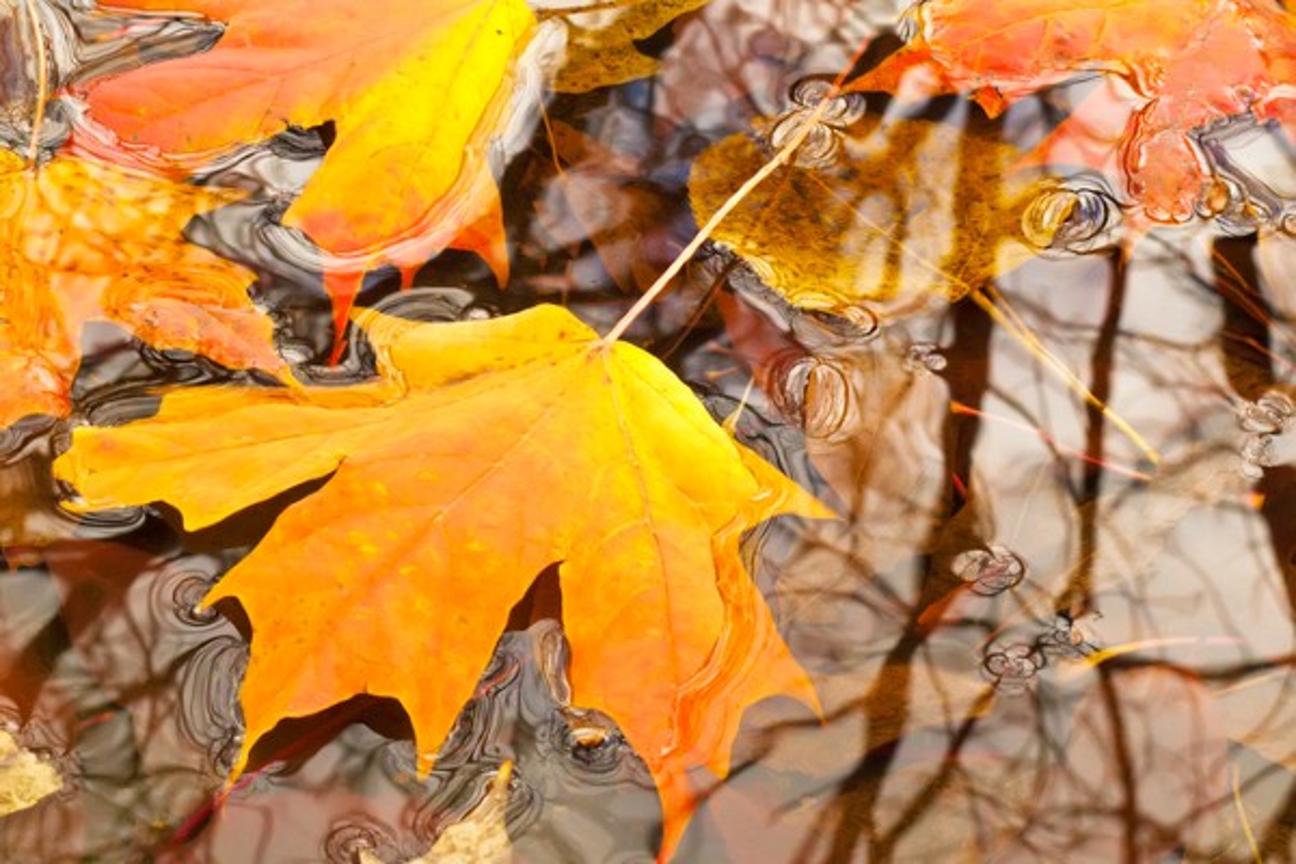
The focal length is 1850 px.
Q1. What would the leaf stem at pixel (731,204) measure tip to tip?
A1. Roughly 69mm at its longest.

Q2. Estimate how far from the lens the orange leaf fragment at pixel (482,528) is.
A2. I'd estimate 259mm.

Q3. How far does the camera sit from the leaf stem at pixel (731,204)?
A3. It's roughly 305mm from the lens.

